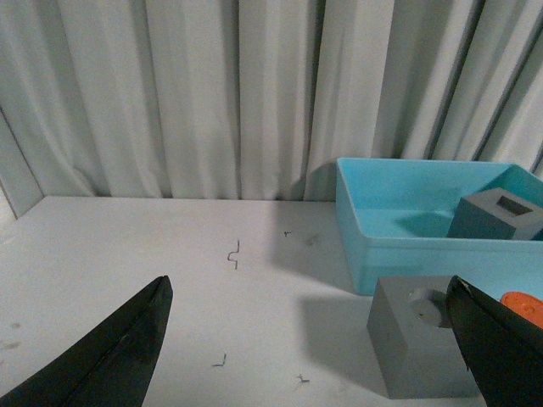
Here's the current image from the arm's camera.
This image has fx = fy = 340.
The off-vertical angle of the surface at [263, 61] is 3°.
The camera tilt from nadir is 59°.
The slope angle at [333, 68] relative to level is 86°.
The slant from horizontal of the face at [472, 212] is 83°.
